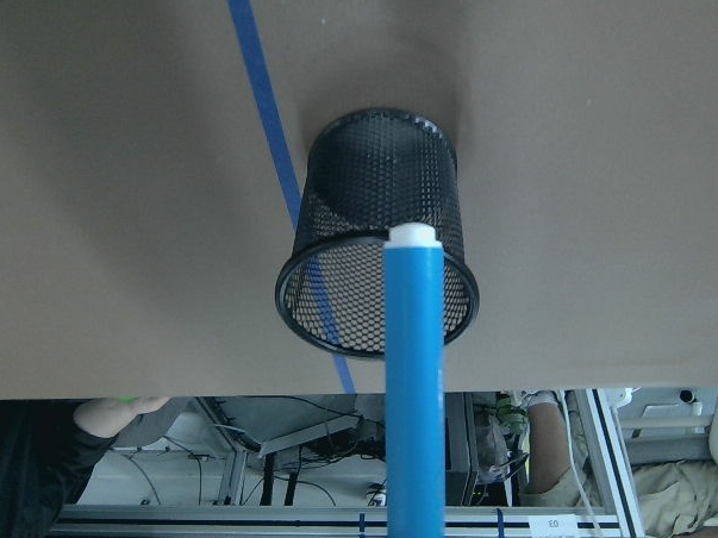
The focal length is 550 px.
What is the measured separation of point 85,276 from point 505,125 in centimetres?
29.8

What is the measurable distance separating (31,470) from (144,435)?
0.644 ft

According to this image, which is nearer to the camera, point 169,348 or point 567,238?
point 567,238

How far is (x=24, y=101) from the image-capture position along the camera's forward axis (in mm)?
284

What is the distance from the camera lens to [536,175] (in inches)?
11.82

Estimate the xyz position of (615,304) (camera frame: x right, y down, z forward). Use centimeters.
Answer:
(17.7, 2.4, 37.8)

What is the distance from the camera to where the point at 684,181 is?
0.978ft

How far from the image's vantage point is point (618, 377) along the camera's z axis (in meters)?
0.447

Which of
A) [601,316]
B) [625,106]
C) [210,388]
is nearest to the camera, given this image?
[625,106]

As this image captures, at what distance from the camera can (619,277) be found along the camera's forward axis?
0.358 metres

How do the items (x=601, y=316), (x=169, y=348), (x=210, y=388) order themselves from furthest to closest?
(x=210, y=388) → (x=169, y=348) → (x=601, y=316)

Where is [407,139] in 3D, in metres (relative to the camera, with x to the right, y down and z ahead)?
(0.023, -0.062, 0.262)

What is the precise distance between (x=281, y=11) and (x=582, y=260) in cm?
23.2

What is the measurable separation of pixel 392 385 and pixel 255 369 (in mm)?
359

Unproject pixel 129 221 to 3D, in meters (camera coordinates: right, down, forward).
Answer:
(-0.143, -0.029, 0.345)

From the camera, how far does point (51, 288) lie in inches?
15.77

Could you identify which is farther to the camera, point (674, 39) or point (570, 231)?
point (570, 231)

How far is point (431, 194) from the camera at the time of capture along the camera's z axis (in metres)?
0.243

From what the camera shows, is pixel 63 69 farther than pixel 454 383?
No

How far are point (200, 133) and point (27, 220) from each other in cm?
14.4

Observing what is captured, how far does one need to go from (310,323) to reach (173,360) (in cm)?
24.7

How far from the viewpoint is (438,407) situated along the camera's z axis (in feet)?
0.408

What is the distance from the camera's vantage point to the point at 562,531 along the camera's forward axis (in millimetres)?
864
